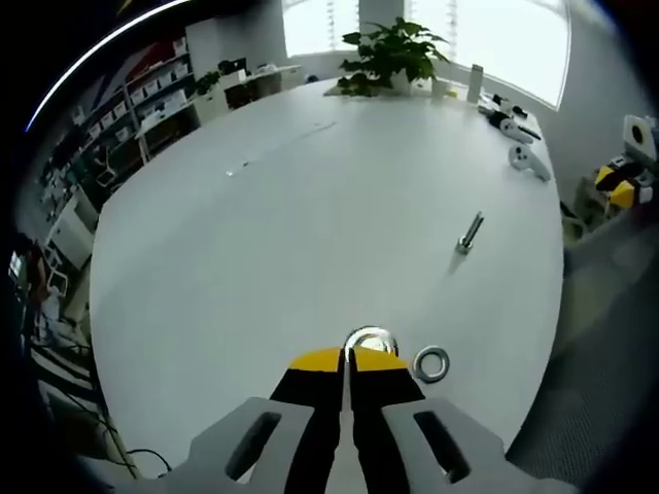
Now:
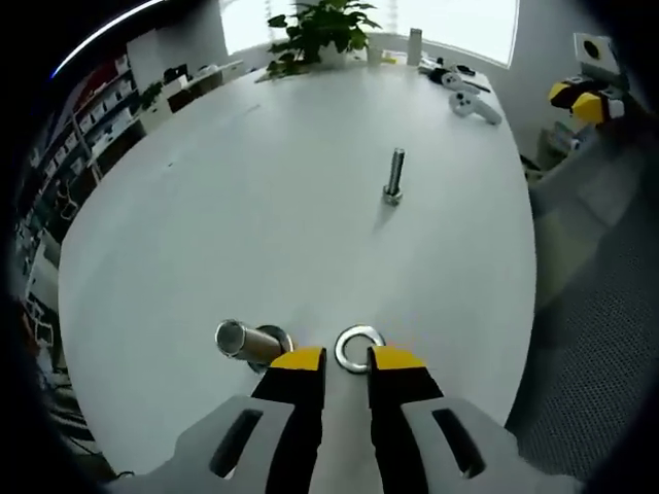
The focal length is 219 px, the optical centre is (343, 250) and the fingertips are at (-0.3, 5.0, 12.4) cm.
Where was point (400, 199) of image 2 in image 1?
[469, 249]
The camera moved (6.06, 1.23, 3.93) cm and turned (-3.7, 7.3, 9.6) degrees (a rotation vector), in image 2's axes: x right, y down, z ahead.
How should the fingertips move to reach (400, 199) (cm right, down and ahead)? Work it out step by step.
Match in image 1: (469, 249)
Lens distortion: too large to triangulate
Estimated depth: about 20.9 cm
Right of the camera: about 5.7 cm
Down from the camera: about -5.2 cm
Offset = (right, down, depth) - fingertips = (5.7, -5.2, 20.9) - (-0.3, 5.0, 12.4) = (6.0, -10.2, 8.5) cm
Between the fingers? no
